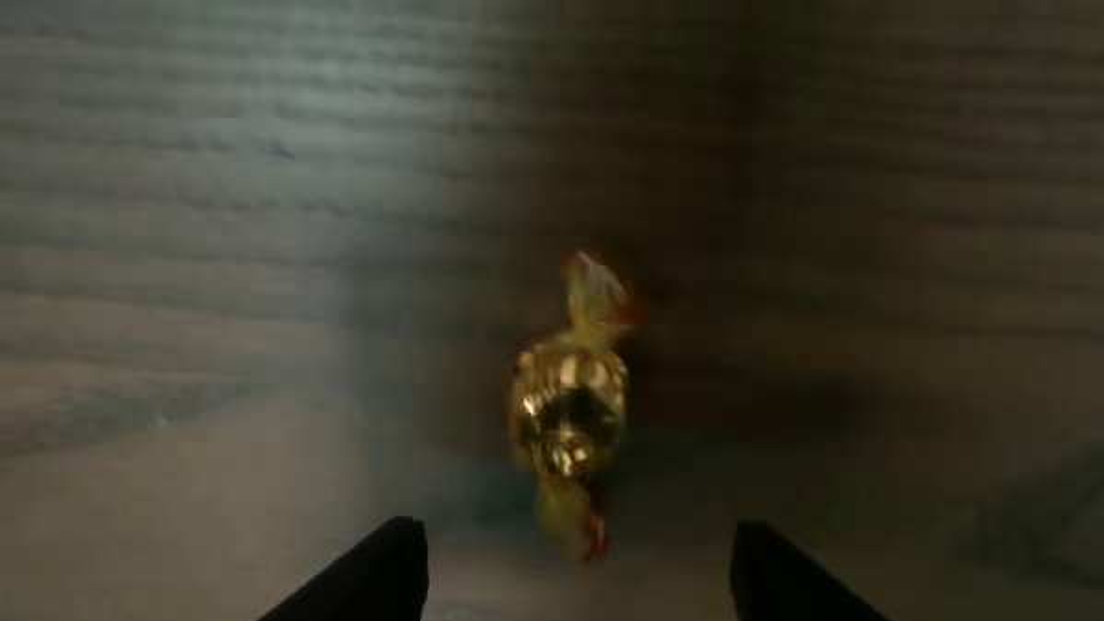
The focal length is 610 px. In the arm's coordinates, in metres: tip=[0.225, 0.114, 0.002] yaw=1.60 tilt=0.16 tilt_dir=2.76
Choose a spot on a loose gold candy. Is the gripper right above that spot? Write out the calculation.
Loose gold candy: pixel (568, 417)
Going straight down, the gripper lands at: (586, 495)
Gap right in the image ~ -0.003 m
Gap up in the image ~ 0.018 m
Image right, in the arm's axes = (cos(yaw), sin(yaw)) = (cos(1.60), sin(1.60)) = (-0.029, 1.000)
Image up, in the arm's axes = (-sin(yaw), cos(yaw)) = (-1.000, -0.029)
Move = gap right * image right + gap up * image up = -0.003 * (-0.029, 1.000) + 0.018 * (-1.000, -0.029) = (-0.018, -0.004) m
Target = tip + move = (0.225, 0.114) + (-0.018, -0.004) = (0.207, 0.110) m
Distance to move = sqrt((-0.018)**2 + (-0.004)**2) = 0.018 m
Lined up (within 0.02 m)? 0.018 < 0.02, so yes
